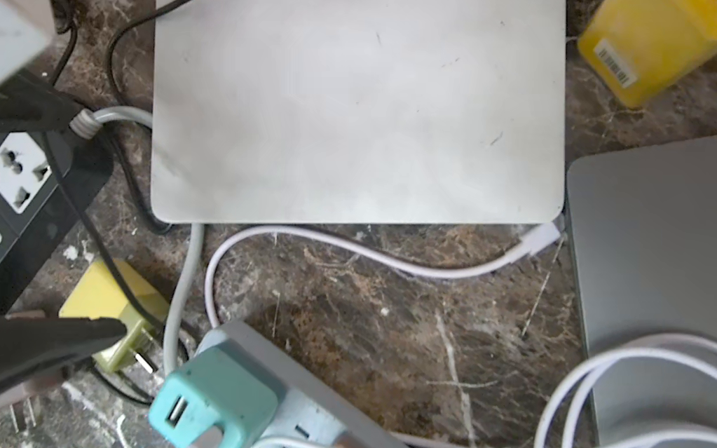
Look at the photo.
[request] Which is nearer in depth, the spot at pixel (123, 355) or the teal charger @ (213, 406)?
[reply] The teal charger @ (213, 406) is closer.
[request] Guess how far the silver laptop @ (362, 42) is from the lens. A rough figure will do.
[reply] Its depth is about 10 inches.
[request] need distance the silver laptop @ (362, 42) to the teal charger @ (213, 406)
A rough figure will do.
[reply] roughly 7 inches
[request] The spot at pixel (162, 300) — depth? A rough figure will do.
[reply] Estimated at 10 inches.
[request] Compute the depth of the spot at pixel (291, 385) in camera coordinates. A rough figure will do.
[reply] It's 9 inches away.
